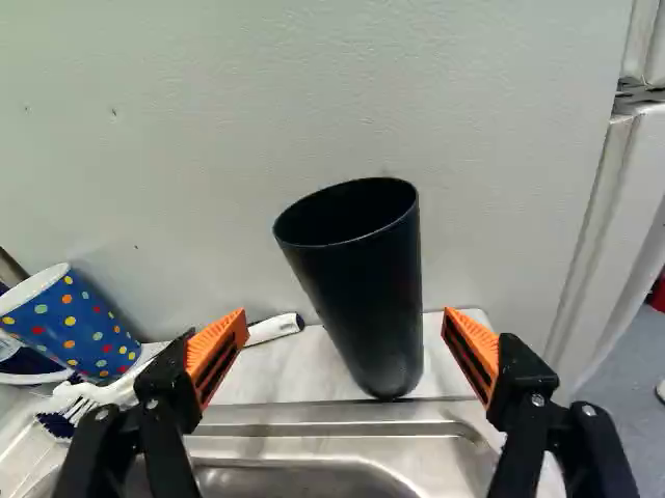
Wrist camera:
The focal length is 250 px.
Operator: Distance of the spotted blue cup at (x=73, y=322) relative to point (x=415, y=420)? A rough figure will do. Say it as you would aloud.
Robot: fourteen inches
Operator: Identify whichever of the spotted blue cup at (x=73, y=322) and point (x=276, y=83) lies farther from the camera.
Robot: the spotted blue cup at (x=73, y=322)
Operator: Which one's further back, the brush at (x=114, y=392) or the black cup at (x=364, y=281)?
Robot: the brush
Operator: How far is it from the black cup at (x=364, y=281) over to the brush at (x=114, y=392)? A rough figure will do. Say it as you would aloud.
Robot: twelve inches
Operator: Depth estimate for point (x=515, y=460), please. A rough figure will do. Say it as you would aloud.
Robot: three inches
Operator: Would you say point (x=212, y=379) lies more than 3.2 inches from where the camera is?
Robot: yes
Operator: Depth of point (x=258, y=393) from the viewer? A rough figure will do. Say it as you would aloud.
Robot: ten inches
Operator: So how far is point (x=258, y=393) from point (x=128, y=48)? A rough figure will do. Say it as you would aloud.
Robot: twelve inches
